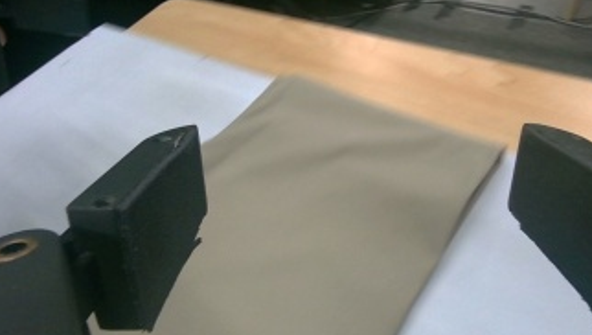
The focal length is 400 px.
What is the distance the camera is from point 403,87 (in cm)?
32.5

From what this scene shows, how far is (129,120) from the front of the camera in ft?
1.205

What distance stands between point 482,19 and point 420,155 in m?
1.378

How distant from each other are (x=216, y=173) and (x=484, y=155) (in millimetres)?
182

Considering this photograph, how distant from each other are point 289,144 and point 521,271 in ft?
0.551

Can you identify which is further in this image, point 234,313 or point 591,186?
point 234,313

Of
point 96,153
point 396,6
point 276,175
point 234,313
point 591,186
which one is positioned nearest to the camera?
point 591,186

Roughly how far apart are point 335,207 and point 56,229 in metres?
0.208

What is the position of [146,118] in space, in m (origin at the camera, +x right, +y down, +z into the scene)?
(-0.131, -0.043, 0.362)

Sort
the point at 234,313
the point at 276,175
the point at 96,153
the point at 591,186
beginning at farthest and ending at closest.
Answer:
the point at 96,153 > the point at 276,175 > the point at 234,313 > the point at 591,186

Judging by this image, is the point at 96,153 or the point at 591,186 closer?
the point at 591,186

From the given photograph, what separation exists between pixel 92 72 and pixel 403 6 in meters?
1.399

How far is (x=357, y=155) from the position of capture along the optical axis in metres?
0.265

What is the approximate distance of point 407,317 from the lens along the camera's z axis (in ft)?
0.635

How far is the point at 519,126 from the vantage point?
0.268m

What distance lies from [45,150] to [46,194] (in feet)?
0.197

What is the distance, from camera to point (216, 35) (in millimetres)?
457

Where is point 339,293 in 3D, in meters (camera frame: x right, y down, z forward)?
(0.023, 0.067, 0.211)

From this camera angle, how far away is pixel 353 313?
0.203 m

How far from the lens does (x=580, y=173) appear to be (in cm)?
7.5

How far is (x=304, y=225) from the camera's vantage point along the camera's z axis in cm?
24.3

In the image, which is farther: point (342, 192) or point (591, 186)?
point (342, 192)

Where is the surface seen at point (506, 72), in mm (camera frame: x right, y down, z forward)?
(167, -75, 301)
